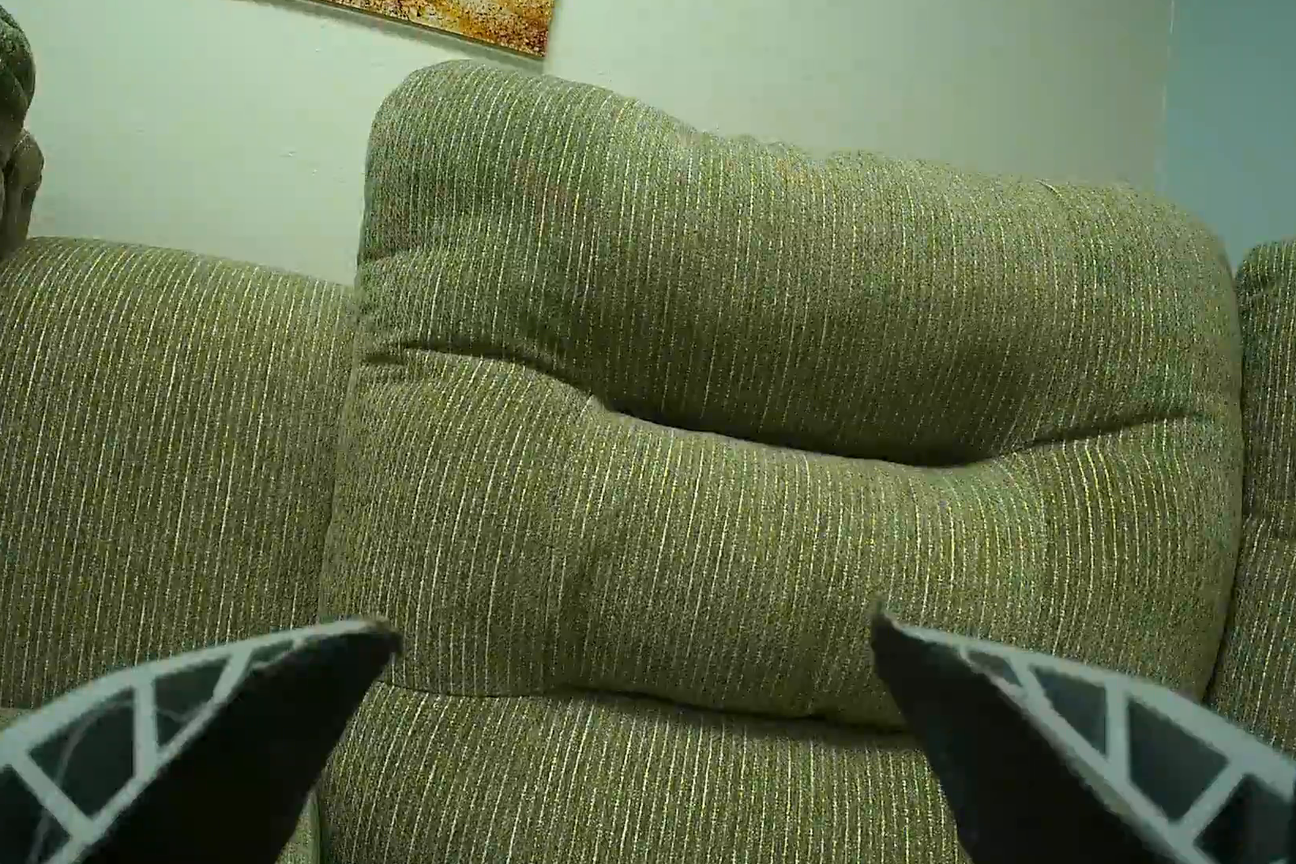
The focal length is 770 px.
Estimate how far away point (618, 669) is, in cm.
51.0
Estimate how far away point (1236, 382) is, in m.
0.543
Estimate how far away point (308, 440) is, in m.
0.596
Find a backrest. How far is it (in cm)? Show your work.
Pixel: (689, 396)
Endpoints: (334, 512), (1208, 665)
Size in pixels = sqrt((1208 - 334)^2 + (665 - 512)^2) = 887 px
True size: about 62.1 cm
Distance from the camera = focal length * true size / size in pixels = 770 * 62.1 / 887 = 53.9 cm
